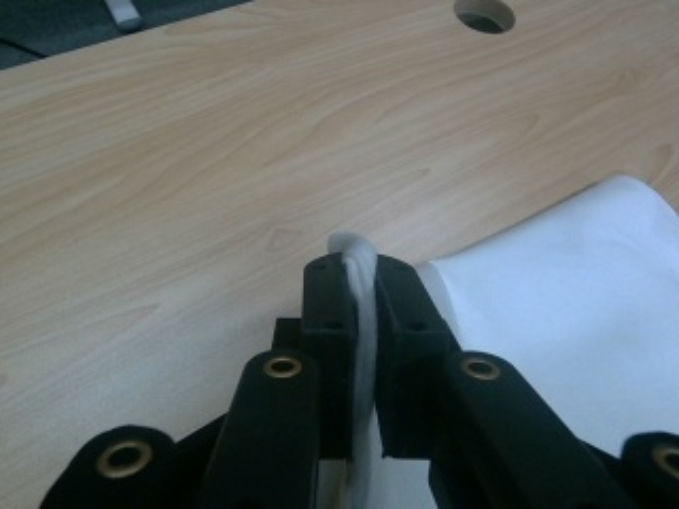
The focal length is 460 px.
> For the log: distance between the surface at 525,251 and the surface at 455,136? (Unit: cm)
Best guess: 8.9 cm.
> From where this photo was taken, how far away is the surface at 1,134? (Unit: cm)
Somewhere near 25.7 cm.
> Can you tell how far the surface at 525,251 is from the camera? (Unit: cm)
Somewhere near 26.3 cm.
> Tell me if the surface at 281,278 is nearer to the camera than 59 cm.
yes
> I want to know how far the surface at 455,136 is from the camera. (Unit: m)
Approximately 0.304 m.
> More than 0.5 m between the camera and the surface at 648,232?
no
